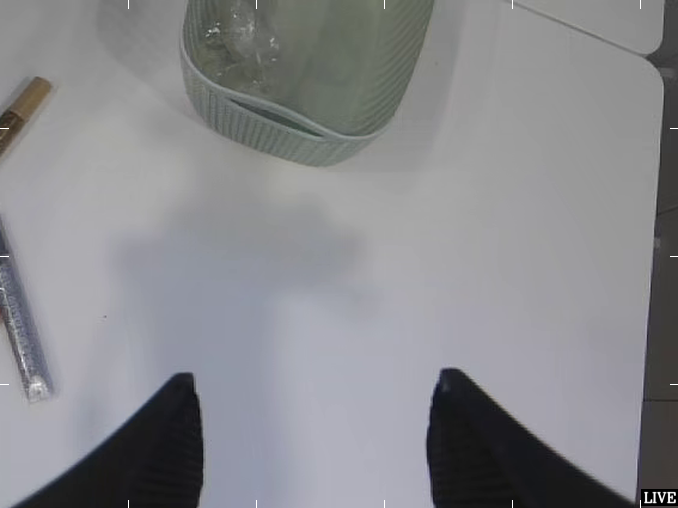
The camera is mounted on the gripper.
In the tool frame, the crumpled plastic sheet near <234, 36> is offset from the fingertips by 5.0 centimetres to the left, 4.7 centimetres up and 35.8 centimetres forward.
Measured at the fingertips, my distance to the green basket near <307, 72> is 39.0 centimetres.
